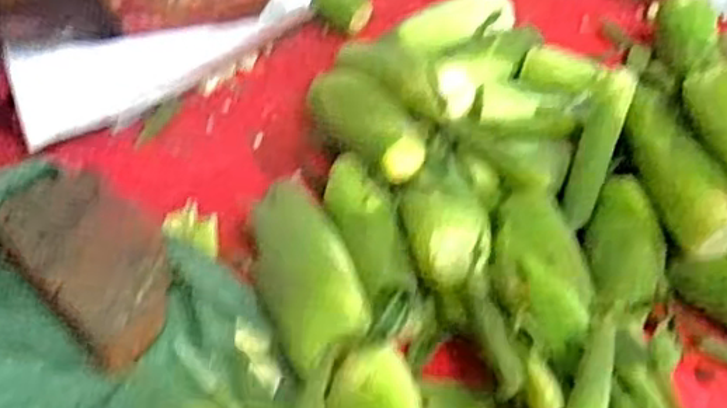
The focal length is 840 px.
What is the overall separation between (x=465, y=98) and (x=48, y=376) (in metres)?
0.482

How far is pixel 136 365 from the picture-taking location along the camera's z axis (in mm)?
673

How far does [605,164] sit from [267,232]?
0.343 m

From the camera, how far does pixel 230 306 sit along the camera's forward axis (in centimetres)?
73.0

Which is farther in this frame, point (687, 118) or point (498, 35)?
point (498, 35)

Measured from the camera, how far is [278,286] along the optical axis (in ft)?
2.299

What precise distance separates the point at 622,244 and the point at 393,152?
223 mm

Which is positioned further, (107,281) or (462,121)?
(462,121)

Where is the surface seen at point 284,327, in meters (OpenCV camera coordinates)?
(-0.065, 0.100, 0.684)

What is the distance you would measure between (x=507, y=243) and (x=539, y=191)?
70mm

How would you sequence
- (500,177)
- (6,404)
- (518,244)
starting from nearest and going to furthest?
(6,404) < (518,244) < (500,177)

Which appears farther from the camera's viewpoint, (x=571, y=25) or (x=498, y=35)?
(x=571, y=25)

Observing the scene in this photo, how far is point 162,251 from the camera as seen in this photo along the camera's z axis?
726mm

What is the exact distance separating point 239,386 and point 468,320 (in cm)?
20.1

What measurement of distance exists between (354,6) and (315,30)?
0.189 ft

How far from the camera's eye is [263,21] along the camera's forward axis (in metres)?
0.962

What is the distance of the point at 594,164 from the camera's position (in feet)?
2.808

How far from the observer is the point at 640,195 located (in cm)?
84.2

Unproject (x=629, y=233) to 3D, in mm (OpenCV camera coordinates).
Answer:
(242, 26, 809)

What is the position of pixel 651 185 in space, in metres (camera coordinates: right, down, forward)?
(0.270, -0.019, 0.829)

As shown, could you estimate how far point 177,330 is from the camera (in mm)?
702

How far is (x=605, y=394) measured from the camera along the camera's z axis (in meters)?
0.643

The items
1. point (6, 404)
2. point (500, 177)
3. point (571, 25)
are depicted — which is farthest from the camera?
point (571, 25)
